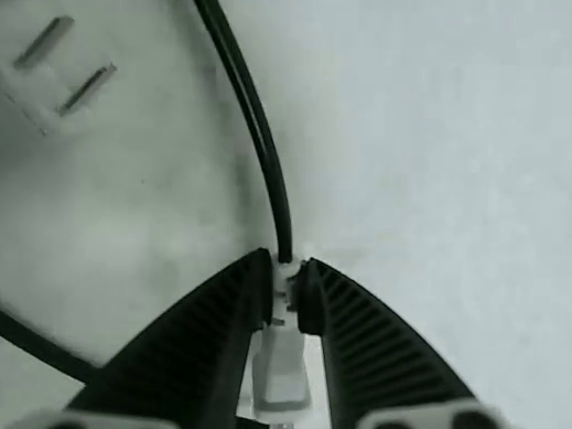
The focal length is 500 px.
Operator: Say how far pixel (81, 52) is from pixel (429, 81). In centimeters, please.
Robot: Approximately 8.2 cm
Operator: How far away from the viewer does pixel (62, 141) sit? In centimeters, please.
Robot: Approximately 12.5 cm
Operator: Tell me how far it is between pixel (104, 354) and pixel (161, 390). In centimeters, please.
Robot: Approximately 7.6 cm
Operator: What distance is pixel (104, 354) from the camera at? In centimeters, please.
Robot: Approximately 15.3 cm
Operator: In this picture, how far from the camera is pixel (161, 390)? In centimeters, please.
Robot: Approximately 8.6 cm
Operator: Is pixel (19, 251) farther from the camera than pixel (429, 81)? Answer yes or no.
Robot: Yes
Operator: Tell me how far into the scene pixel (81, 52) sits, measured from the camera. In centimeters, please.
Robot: Approximately 11.7 cm
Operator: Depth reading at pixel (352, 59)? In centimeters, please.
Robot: Approximately 11.6 cm
